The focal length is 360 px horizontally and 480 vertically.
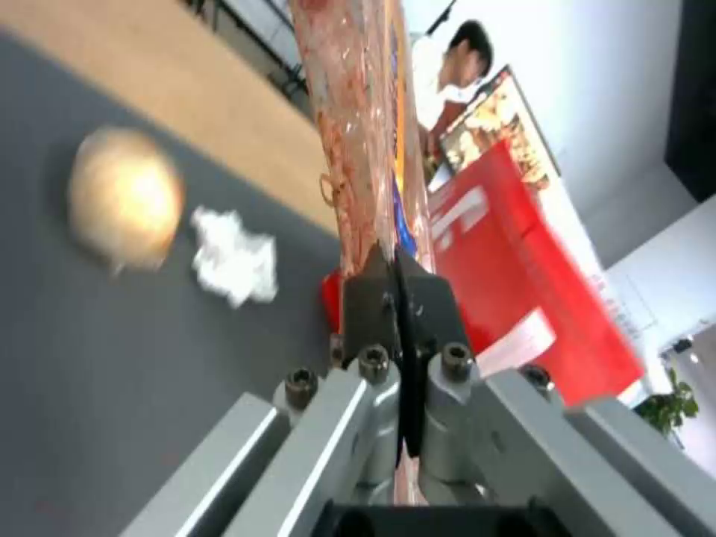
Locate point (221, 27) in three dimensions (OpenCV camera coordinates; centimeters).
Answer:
(-94.6, -125.6, 247.5)

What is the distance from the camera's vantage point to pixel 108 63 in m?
0.393

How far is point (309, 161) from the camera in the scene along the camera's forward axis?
692 mm

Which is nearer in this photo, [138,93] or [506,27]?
[138,93]

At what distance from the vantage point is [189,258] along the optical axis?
1.155ft

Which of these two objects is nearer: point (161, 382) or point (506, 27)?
point (161, 382)

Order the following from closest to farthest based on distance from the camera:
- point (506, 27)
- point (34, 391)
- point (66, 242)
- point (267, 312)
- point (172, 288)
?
point (34, 391)
point (66, 242)
point (172, 288)
point (267, 312)
point (506, 27)

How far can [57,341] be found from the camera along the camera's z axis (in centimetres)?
23.5

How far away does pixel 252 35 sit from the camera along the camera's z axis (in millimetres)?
2743

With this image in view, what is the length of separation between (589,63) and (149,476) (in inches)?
179.13

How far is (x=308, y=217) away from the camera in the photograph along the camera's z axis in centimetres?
58.5

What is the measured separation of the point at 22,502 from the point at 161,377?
97mm

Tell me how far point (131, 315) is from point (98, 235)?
5.2 centimetres

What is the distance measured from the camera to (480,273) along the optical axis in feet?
1.009

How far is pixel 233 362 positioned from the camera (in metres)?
0.336

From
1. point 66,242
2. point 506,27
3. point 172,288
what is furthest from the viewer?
point 506,27

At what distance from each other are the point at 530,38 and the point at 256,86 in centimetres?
351.2

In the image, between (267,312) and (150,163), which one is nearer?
(150,163)

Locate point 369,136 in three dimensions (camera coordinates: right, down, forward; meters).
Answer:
(0.004, -0.034, 0.121)

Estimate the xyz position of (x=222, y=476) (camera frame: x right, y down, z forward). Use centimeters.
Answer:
(-2.5, 2.9, 6.6)

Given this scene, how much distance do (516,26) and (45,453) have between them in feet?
12.636

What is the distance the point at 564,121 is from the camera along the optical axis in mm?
4089

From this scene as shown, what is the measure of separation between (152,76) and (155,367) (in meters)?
0.302
